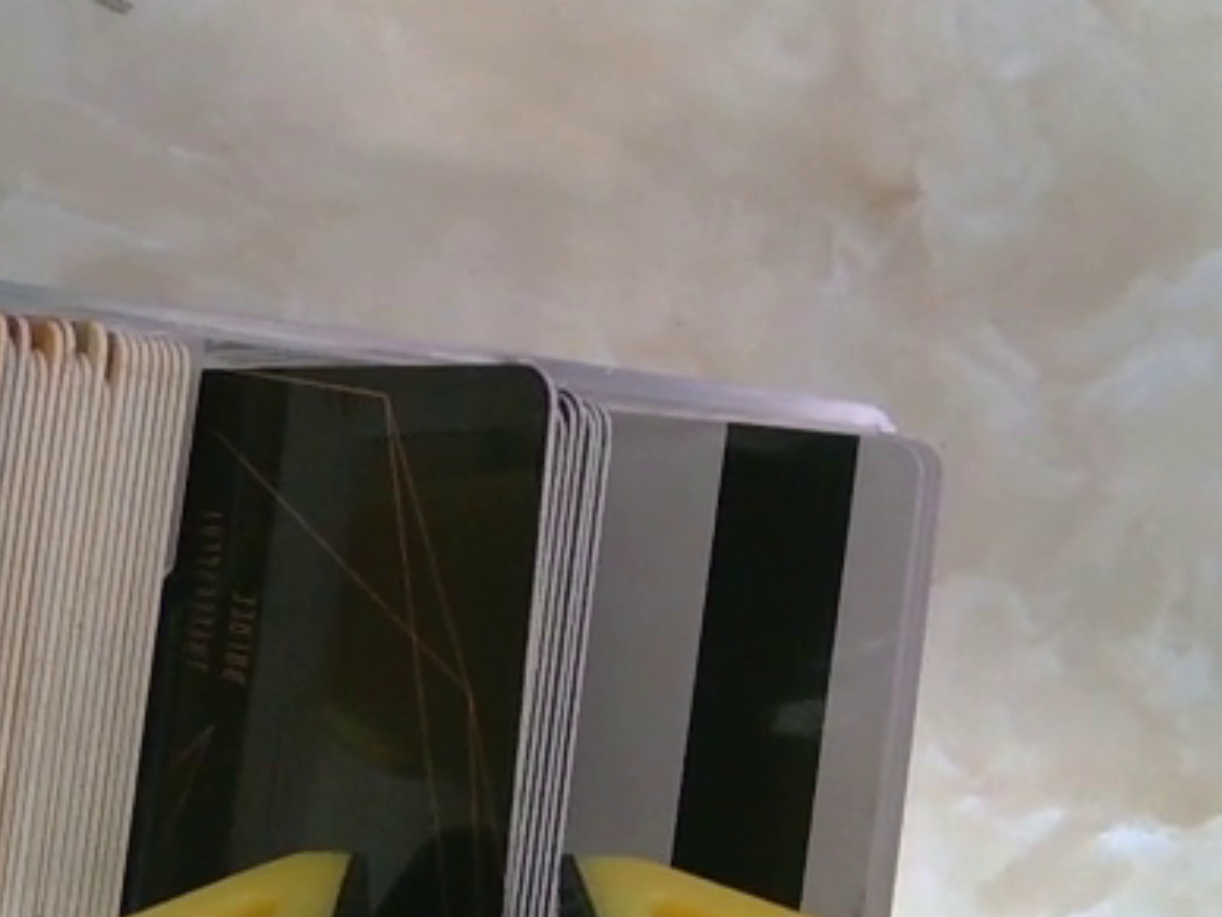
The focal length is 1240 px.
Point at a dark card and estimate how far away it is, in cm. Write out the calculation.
Position in the image: (348, 609)
Edges: (146, 746), (512, 783)
Span in the image = sqrt((512 - 146)^2 + (783 - 746)^2) = 368 px
Real span: about 3.2 cm
Distance = focal length * real span / span in the image = 1240 * 3.2 / 368 = 10.8 cm
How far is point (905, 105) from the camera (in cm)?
19.4
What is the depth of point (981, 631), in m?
0.198
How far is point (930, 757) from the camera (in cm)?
19.6
